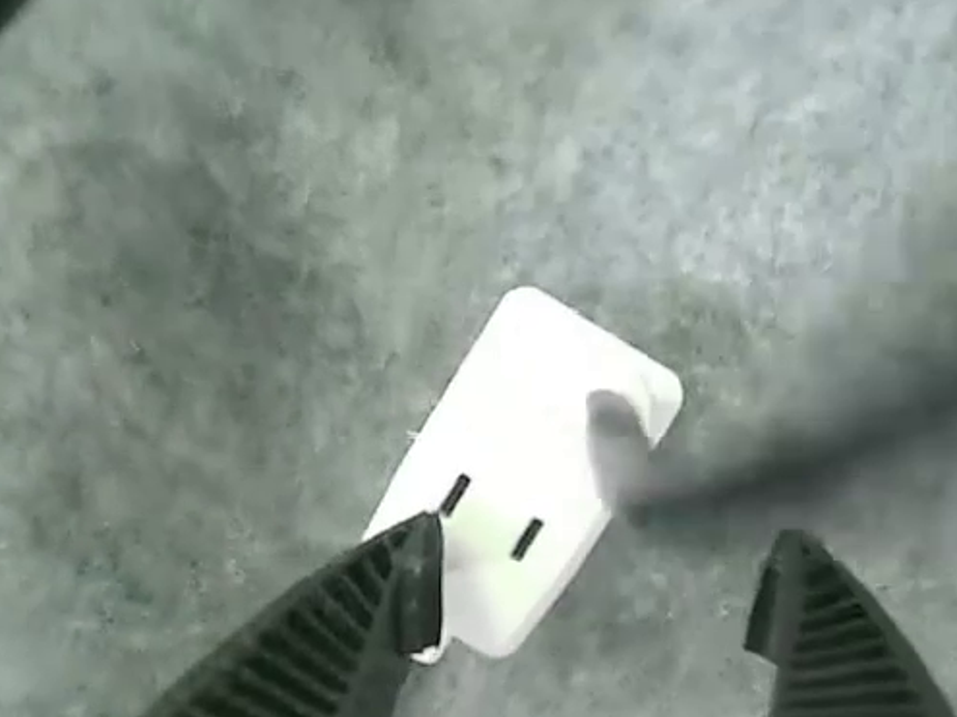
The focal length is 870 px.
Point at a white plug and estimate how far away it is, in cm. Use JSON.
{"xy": [495, 462], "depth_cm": 14.0}
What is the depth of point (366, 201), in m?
0.14
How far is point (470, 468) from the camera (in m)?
0.14
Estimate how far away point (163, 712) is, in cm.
8.6
